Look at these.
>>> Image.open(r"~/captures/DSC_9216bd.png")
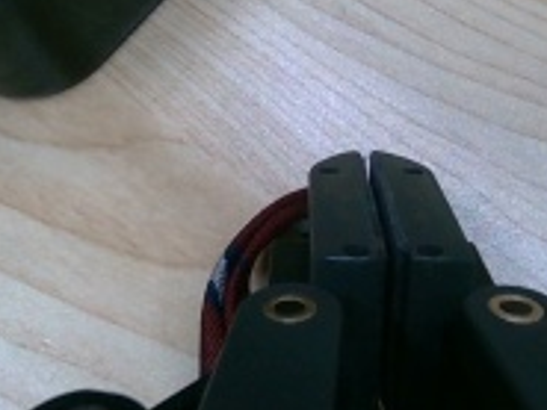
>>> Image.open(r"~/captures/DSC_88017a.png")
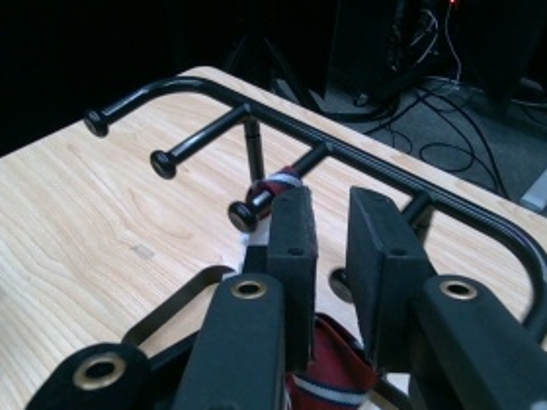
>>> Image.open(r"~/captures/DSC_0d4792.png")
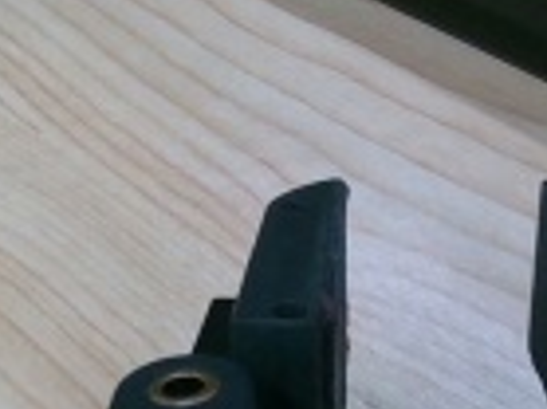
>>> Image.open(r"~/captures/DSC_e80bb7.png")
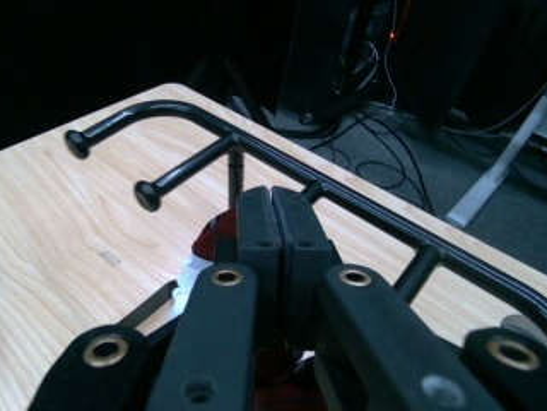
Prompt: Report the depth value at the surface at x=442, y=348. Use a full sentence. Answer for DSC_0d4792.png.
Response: Looking through the camera, the surface at x=442, y=348 is about 13.6 centimeters away.

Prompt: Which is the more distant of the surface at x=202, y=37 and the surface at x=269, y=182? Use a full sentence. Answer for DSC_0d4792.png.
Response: Looking at the surface at x=202, y=37 and the surface at x=269, y=182, the one further back is the surface at x=202, y=37.

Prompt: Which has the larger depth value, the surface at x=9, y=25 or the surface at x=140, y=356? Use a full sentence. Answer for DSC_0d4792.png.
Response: Measured from the camera, the farther of the surface at x=9, y=25 and the surface at x=140, y=356 is the surface at x=9, y=25.

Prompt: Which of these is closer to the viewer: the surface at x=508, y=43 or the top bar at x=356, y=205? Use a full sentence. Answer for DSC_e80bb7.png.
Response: Looking at the surface at x=508, y=43 and the top bar at x=356, y=205, the camera sits closer to the top bar at x=356, y=205.

